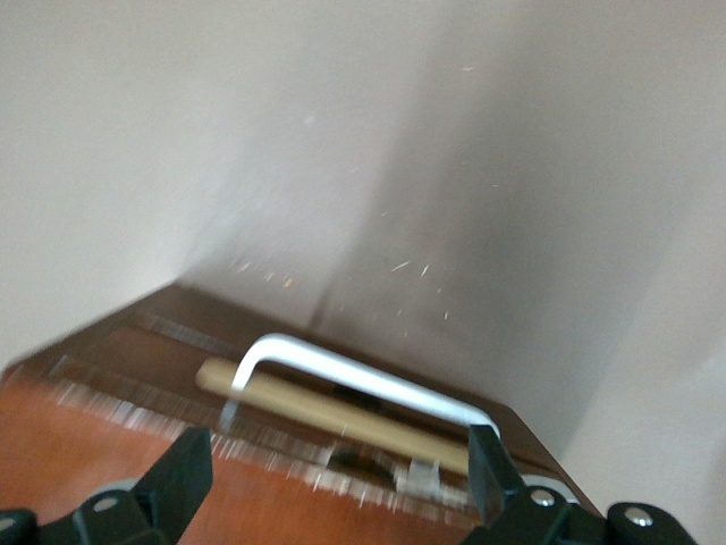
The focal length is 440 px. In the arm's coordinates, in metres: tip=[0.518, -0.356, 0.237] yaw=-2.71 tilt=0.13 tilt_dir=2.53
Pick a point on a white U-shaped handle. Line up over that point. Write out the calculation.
White U-shaped handle: pixel (288, 351)
Where the gripper would land: (338, 360)
Error right in the picture ~ -0.028 m
Error up in the picture ~ 0.006 m
Picture right, in the arm's axes = (cos(yaw), sin(yaw)) = (cos(-2.71), sin(-2.71)) = (-0.908, -0.418)
Picture up, in the arm's axes = (-sin(yaw), cos(yaw)) = (0.418, -0.908)
Move = error right * picture right + error up * picture up = -0.028 * (-0.908, -0.418) + 0.006 * (0.418, -0.908) = (0.028, 0.006) m
New position = tip + move = (0.518, -0.356) + (0.028, 0.006) = (0.546, -0.350) m
Length of the move = sqrt(0.028**2 + 0.006**2) = 0.029 m
Lined up before moving (within 0.02 m)? 0.029 >= 0.02, so no
